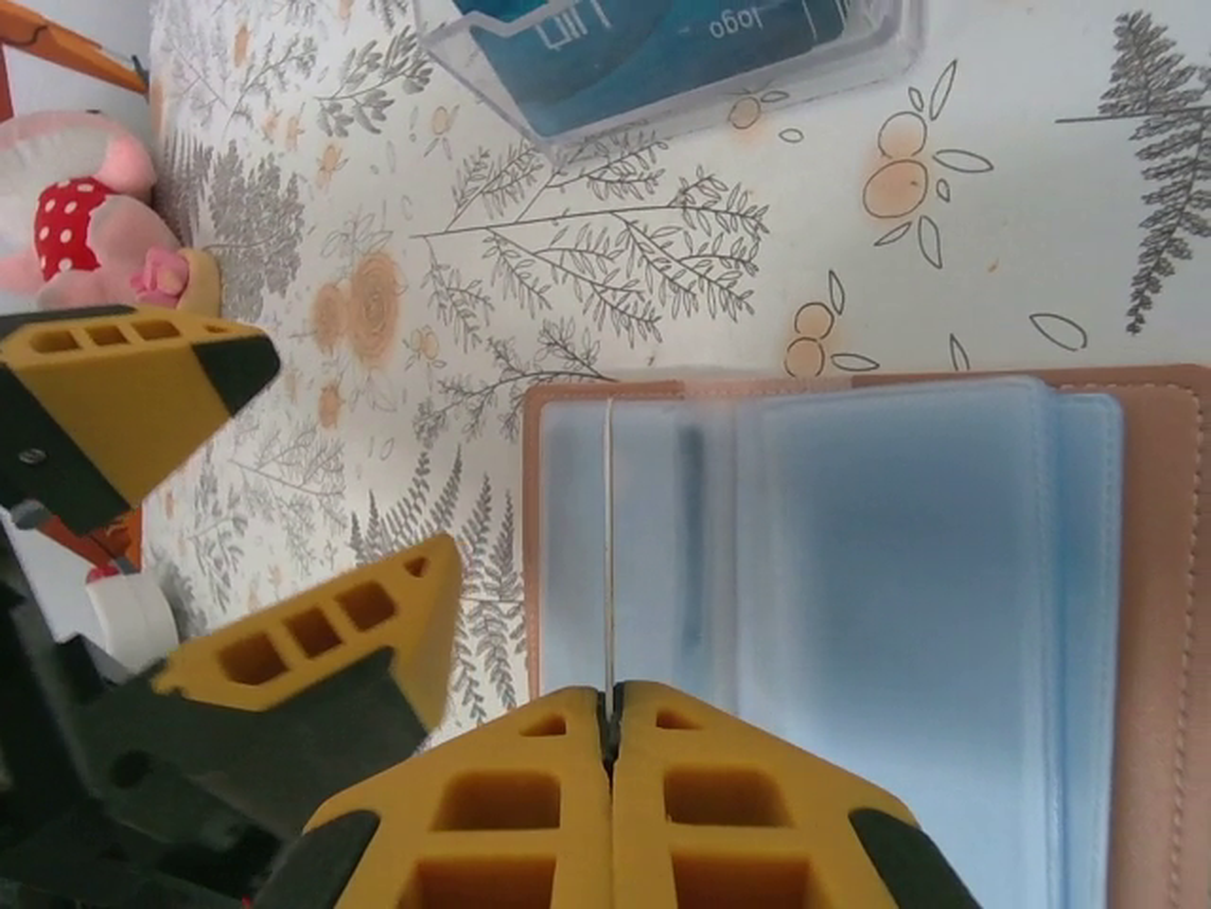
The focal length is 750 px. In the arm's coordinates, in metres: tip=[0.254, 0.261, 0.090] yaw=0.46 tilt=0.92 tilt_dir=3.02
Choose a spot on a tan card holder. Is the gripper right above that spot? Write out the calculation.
Tan card holder: at (1160, 569)
Spot straight below the gripper: (873, 634)
Offset right in the image ≈ 0.042 m
Offset up in the image ≈ 0.016 m
Image right, in the arm's axes = (cos(yaw), sin(yaw)) = (cos(0.46), sin(0.46)) = (0.896, 0.444)
Image up, in the arm's axes = (-sin(yaw), cos(yaw)) = (-0.444, 0.896)
Move = offset right × image right + offset up × image up = 0.042 × (0.896, 0.444) + 0.016 × (-0.444, 0.896) = (0.031, 0.033) m
Goal = tip + move = (0.254, 0.261) + (0.031, 0.033) = (0.285, 0.294) m
Length of the move = √(0.031² + 0.033²) = 0.045 m
Lined up (within 0.02 m)? 0.045 ≥ 0.02, so no
